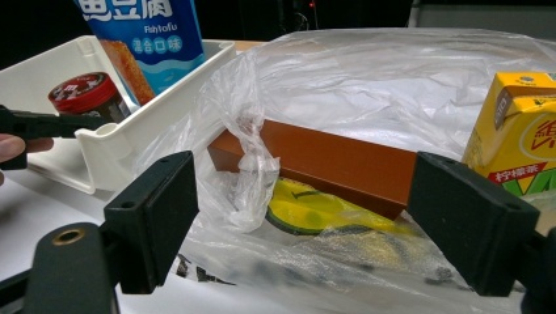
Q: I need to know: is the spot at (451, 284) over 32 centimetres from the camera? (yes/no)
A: no
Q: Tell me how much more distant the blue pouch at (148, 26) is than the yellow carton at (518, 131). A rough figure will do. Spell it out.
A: fifteen centimetres
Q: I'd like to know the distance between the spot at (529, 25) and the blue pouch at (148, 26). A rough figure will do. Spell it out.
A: one hundred sixty-six centimetres
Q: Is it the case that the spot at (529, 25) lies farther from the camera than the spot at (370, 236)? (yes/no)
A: yes
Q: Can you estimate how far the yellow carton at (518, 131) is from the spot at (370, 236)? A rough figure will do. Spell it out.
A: nine centimetres
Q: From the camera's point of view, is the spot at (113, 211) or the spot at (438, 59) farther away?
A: the spot at (438, 59)
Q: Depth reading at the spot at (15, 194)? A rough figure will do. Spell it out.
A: thirty centimetres
